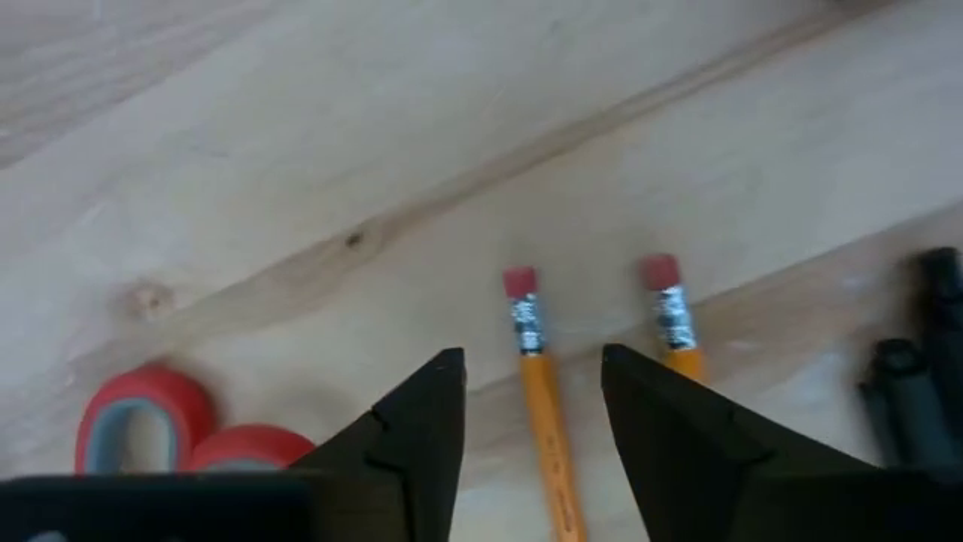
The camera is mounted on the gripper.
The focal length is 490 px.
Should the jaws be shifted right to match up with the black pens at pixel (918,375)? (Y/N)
Y
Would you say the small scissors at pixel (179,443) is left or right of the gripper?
left
